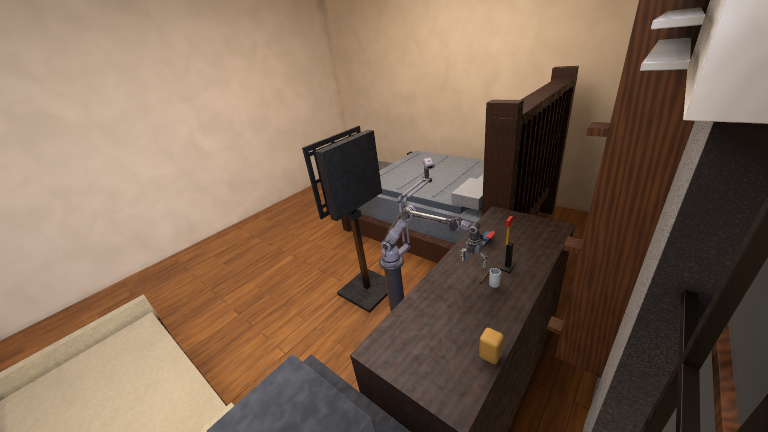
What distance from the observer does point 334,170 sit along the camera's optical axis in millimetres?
2295

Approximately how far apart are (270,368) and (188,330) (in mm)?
1069

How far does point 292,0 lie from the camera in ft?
15.372

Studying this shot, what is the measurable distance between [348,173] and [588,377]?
7.326 ft

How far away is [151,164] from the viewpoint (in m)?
3.814

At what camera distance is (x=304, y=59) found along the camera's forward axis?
5.065 m

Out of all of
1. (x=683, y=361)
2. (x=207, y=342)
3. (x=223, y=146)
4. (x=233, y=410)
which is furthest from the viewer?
(x=223, y=146)

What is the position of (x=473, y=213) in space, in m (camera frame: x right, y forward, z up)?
(0.866, 3.034, 0.024)

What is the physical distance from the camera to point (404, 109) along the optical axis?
4981 millimetres

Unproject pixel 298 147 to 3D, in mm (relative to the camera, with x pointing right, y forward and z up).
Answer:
(-1464, 5366, 1173)

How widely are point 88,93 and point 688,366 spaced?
473.5 cm

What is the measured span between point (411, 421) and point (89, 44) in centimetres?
445.5

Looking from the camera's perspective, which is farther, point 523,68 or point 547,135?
point 523,68

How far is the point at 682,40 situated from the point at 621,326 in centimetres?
78.5

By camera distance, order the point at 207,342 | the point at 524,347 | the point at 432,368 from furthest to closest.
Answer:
the point at 207,342 > the point at 524,347 > the point at 432,368

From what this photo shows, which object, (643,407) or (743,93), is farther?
(643,407)

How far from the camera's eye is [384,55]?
15.639 ft

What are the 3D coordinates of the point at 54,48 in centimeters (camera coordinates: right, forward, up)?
(-315.8, 300.4, 160.6)

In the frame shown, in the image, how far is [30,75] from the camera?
293.0 centimetres

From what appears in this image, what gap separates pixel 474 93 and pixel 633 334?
13.101 ft

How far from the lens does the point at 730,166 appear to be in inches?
19.15

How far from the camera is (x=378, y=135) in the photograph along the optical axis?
5.583 m

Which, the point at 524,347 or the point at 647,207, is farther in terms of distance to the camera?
the point at 524,347
